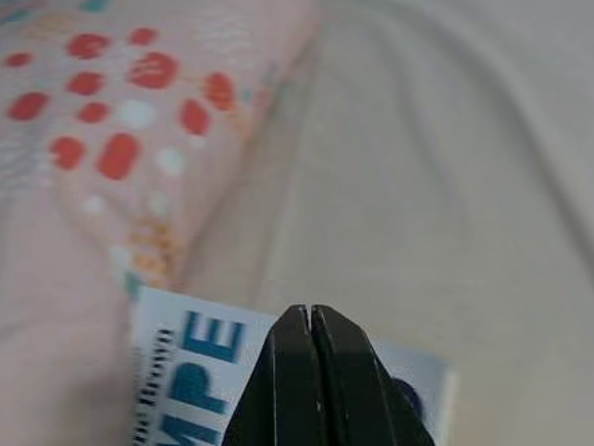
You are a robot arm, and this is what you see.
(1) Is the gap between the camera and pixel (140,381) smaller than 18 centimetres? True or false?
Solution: false
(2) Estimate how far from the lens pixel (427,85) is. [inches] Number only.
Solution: 21.1
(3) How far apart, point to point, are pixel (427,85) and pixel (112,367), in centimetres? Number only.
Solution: 38.9
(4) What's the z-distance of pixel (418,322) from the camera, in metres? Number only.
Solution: 0.375
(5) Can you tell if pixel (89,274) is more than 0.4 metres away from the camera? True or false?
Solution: false
